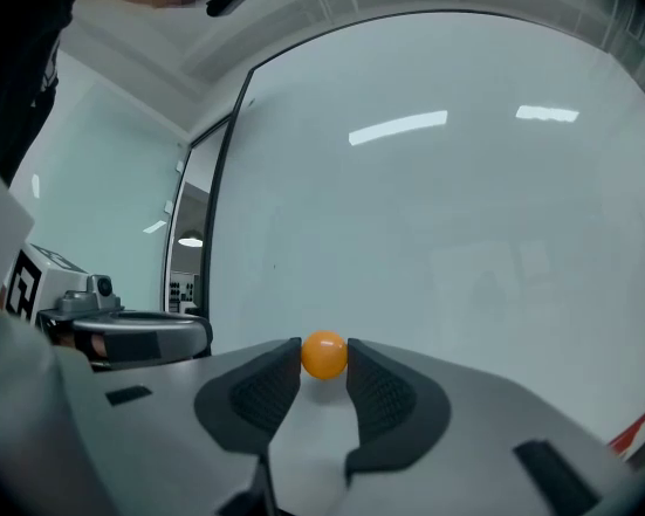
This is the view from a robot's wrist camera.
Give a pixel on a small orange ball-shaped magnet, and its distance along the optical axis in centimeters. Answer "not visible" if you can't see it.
x=324, y=353, 9.9 cm
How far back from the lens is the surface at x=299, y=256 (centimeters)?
16.6 cm
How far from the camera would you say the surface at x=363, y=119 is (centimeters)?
16.0 cm
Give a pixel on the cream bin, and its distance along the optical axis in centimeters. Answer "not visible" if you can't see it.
not visible
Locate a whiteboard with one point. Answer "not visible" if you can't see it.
x=474, y=224
